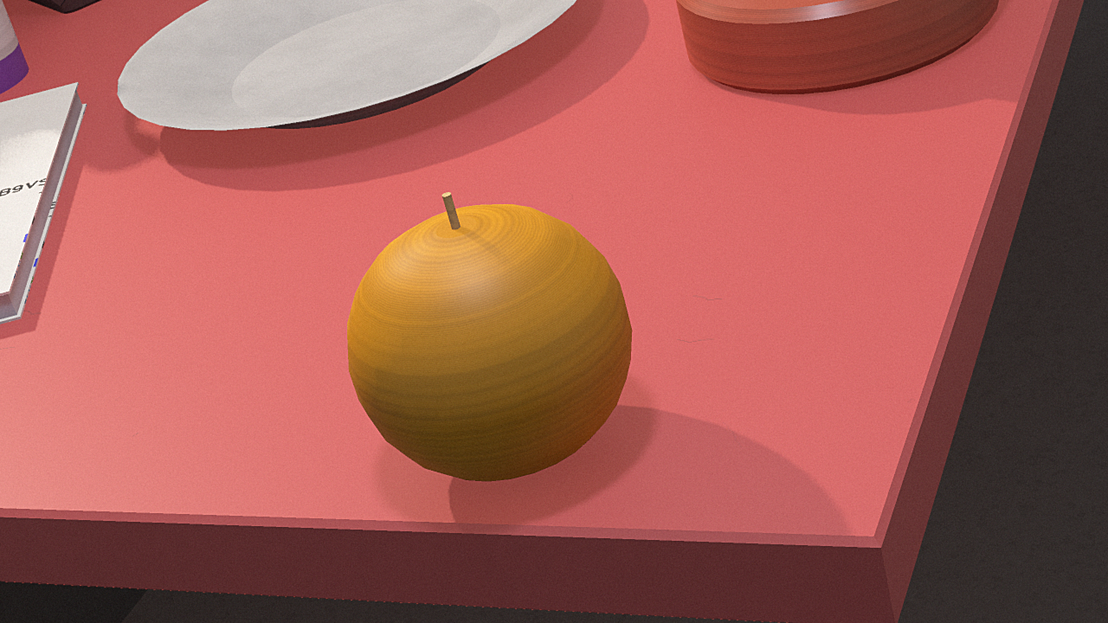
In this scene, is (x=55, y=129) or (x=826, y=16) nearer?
(x=826, y=16)

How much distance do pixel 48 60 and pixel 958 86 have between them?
1.624 feet

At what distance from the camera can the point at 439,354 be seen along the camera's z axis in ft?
1.605

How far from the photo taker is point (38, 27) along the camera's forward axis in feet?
3.337

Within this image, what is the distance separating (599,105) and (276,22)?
22.4cm

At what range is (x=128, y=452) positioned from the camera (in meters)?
0.596

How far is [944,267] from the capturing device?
1.889 feet

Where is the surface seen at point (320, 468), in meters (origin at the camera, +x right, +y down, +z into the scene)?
(-0.069, 0.047, 0.560)

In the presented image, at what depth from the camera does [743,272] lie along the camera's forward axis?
60.3cm

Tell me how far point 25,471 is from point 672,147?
0.848 feet

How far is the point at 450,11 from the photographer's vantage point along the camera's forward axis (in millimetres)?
871

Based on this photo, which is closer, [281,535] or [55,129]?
[281,535]

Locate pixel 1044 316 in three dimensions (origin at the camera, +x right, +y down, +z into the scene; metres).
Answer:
(0.433, 0.004, 1.662)

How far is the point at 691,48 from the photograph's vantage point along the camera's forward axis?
742mm

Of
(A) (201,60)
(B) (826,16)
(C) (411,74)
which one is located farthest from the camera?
(A) (201,60)

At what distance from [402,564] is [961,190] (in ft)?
0.736

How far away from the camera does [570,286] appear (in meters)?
0.498

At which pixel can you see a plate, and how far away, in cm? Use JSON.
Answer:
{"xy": [317, 58], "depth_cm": 85.9}
